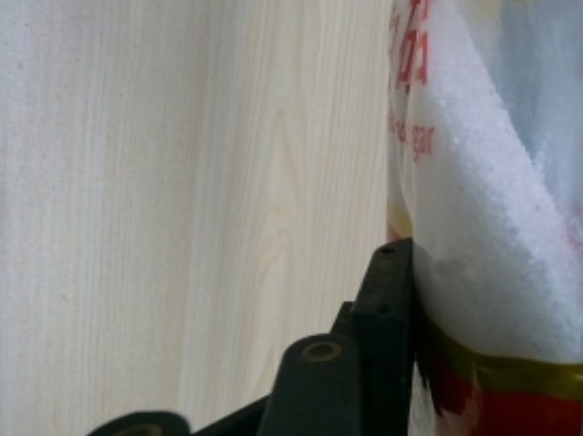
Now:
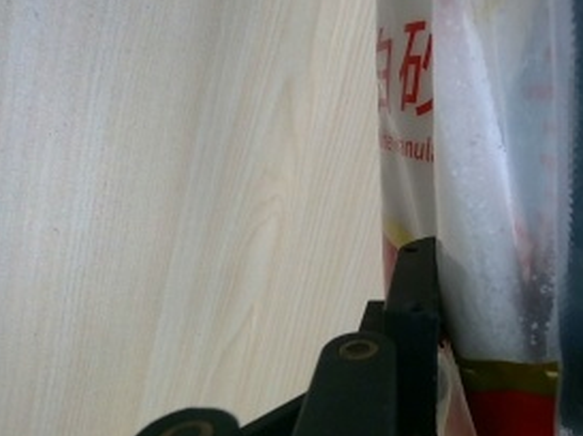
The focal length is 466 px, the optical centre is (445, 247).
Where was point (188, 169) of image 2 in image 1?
[193, 213]
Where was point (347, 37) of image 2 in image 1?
[331, 58]
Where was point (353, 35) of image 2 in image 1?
[337, 55]
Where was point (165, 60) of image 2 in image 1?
[157, 100]
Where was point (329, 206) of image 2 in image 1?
[334, 233]
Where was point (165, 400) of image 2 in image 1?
out of view
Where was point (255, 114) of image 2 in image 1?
[252, 147]
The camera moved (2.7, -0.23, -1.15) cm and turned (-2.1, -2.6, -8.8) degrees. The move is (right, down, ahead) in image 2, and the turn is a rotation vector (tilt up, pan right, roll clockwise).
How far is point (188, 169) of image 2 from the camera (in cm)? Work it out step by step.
Match in image 1: (193, 213)
Lens distortion: small
Without the rotation = (193, 213) rotated by (2.1, 2.6, 8.8) degrees = (228, 161)
Disparity in x = 228 − 188 = 40 px
Pixels from centre = 228 − 445 = -217 px
Depth = (focal length × move right − pixels from centre × move ahead) ÷ disparity = (466 × 2.7 − (-217) × (-1.15)) ÷ 40 = (1258.2 − 249.55) ÷ 40 = 1008.65 ÷ 40 = 25.2 cm
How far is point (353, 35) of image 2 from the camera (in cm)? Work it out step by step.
Match in image 1: (337, 55)
Lens distortion: small
Without the rotation = (337, 55) rotated by (2.1, 2.6, 8.8) degrees = (389, 24)
Disparity in x = 389 − 353 = 36 px
Pixels from centre = 389 − 445 = -56 px
Depth = (focal length × move right − pixels from centre × move ahead) ÷ disparity = (466 × 2.7 − (-56) × (-1.15)) ÷ 36 = (1258.2 − 64.4) ÷ 36 = 1193.8 ÷ 36 = 33.2 cm
